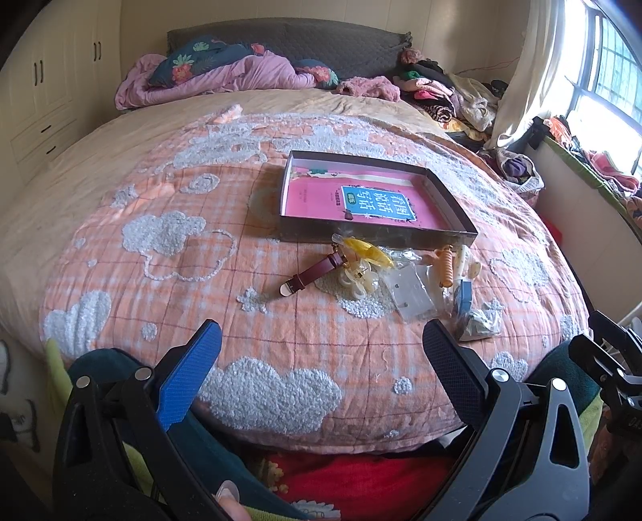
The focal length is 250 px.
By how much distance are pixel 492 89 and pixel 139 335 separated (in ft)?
8.36

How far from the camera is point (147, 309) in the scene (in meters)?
0.23

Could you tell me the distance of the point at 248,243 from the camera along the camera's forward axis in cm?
31.1

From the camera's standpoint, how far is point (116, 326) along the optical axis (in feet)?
0.70

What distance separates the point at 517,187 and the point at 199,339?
1732mm

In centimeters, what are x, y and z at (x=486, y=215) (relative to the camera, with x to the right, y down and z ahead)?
(36.0, -8.6, 44.5)

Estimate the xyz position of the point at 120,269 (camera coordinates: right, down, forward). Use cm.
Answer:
(-27.3, 2.0, 25.7)

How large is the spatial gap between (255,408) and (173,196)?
0.36m

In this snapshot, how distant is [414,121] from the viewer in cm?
98.3

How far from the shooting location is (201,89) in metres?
1.12

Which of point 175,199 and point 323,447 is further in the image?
point 175,199

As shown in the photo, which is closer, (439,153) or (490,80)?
(439,153)

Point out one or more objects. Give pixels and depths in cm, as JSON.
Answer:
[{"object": "shallow dark box", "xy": [377, 235], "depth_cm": 32.2}, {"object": "pink quilt", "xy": [225, 76], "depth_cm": 112.7}, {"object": "maroon watch strap", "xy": [313, 273], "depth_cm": 26.4}]

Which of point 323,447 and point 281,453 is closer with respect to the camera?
point 323,447

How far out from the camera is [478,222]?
16.36 inches

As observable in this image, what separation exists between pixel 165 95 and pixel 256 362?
5.277 feet

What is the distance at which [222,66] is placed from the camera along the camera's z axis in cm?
108.9

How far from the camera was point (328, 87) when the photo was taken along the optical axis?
1.36 m
